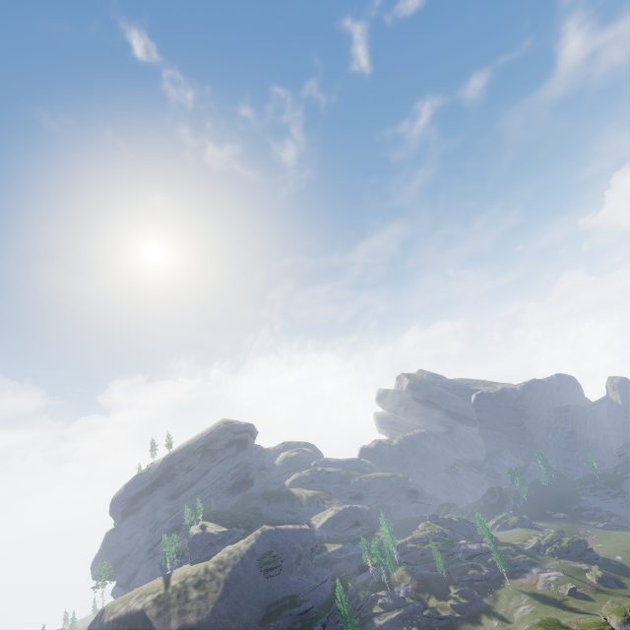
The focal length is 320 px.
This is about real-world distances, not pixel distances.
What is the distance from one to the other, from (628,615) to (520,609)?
1781 inches

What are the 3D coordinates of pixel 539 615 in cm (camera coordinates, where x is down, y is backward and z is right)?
(6832, -7156, 5110)

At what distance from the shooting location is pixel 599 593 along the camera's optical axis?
76750 mm

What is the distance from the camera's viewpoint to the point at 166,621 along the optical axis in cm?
7600

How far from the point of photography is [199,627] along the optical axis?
7481cm

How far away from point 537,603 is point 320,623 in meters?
52.9

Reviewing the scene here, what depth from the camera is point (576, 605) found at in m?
72.8

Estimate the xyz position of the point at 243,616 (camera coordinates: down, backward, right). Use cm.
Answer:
(7633, -7969, -1805)

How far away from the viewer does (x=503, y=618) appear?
246ft

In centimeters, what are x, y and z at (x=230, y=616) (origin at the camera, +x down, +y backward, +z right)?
(7525, -7856, -2099)

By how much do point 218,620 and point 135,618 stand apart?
21.3m

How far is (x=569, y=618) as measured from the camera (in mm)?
67562

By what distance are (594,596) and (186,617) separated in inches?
3870

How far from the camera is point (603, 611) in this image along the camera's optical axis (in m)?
45.1

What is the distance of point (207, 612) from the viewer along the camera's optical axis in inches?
3049

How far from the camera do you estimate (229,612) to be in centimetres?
7912

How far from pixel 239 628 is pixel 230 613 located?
12.2 feet
